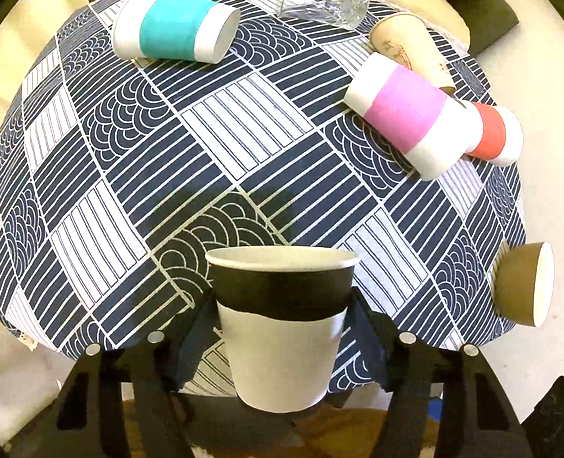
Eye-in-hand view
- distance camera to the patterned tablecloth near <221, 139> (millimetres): 154
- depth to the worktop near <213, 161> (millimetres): 152
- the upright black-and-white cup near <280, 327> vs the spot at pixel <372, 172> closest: upright black-and-white cup near <280, 327>
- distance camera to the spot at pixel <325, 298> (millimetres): 86
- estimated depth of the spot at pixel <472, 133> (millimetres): 111
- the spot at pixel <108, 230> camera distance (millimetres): 134
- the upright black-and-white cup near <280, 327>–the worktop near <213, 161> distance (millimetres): 118
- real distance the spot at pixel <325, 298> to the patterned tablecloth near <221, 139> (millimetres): 129
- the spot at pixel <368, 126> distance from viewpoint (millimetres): 175
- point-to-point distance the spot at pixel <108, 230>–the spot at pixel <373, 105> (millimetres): 207
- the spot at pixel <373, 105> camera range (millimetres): 139
